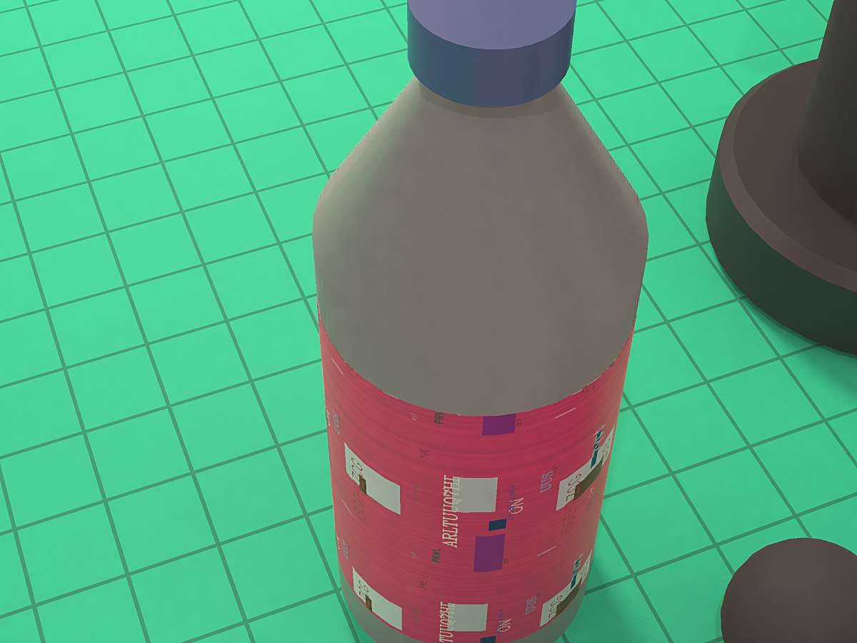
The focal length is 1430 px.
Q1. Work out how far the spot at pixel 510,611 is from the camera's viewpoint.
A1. 35.5 centimeters, roughly.

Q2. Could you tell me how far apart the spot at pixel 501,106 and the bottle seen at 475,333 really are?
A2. Around 4.5 centimeters, point to point.

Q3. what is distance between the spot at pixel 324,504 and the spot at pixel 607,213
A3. Best guess: 16.5 centimeters.

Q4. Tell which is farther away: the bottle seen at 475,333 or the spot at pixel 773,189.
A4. Probably the spot at pixel 773,189.

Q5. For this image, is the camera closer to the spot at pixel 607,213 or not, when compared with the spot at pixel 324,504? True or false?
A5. True.

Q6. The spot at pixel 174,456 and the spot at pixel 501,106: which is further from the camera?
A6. It would be the spot at pixel 174,456.

